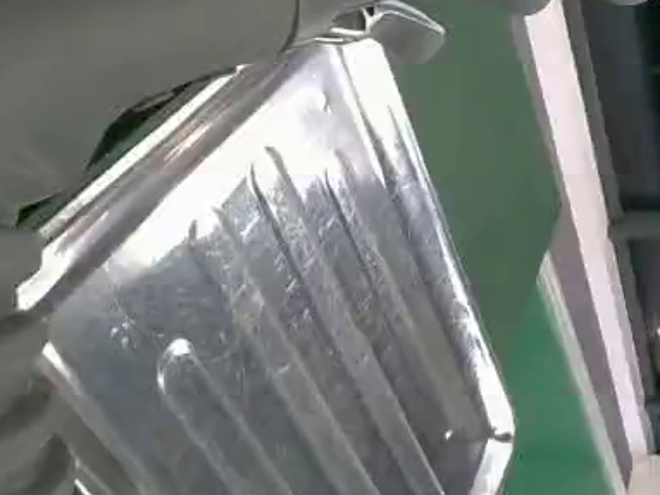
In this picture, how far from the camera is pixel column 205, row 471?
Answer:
9.8 inches
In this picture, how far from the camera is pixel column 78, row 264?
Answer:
8.3 inches
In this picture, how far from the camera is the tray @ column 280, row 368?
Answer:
11.2 inches
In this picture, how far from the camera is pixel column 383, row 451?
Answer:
13.6 inches
